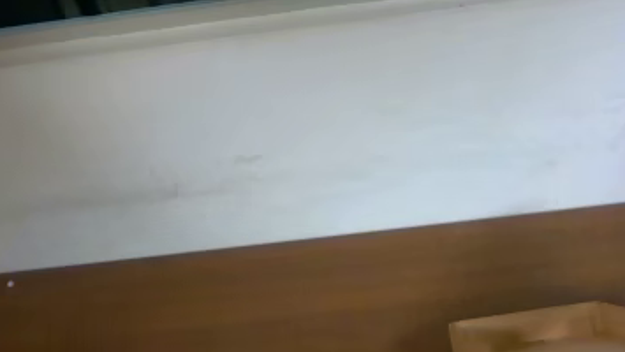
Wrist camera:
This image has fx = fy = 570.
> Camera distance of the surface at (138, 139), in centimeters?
The depth is 77 centimeters.
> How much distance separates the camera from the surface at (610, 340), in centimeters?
It's about 71 centimeters away.
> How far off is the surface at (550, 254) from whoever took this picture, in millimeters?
That's 876 millimeters.
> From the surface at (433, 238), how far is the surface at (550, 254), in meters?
Approximately 0.17 meters.
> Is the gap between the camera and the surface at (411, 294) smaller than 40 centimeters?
no
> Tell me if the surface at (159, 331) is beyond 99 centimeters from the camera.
no
